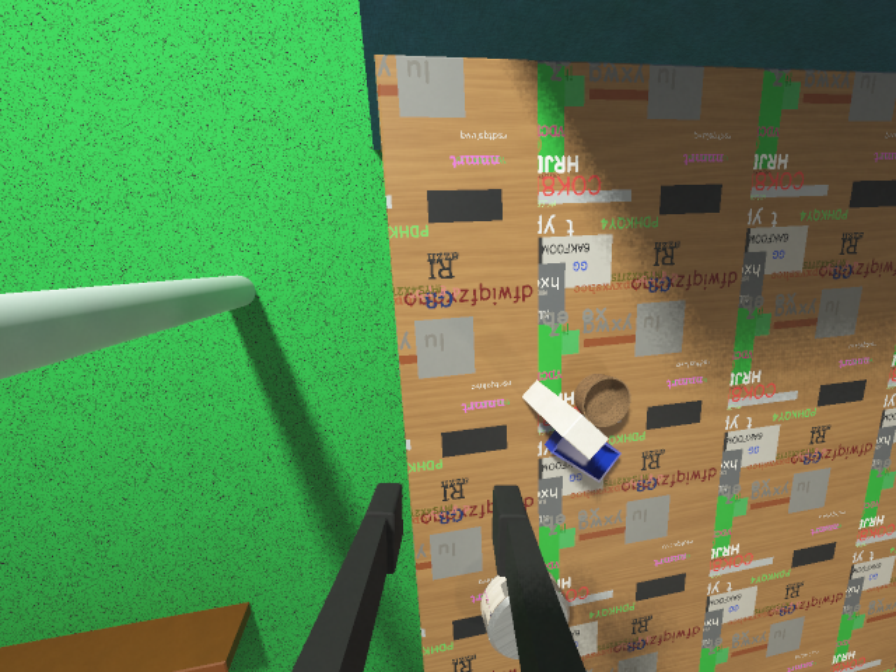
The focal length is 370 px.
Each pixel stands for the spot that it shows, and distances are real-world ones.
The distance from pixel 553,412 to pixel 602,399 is 0.092m.
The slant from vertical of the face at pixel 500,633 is 88 degrees.
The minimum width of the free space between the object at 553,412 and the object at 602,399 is 0.014m.
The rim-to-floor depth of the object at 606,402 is 0.016m.
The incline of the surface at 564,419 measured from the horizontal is 89 degrees.
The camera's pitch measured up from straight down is 15 degrees.
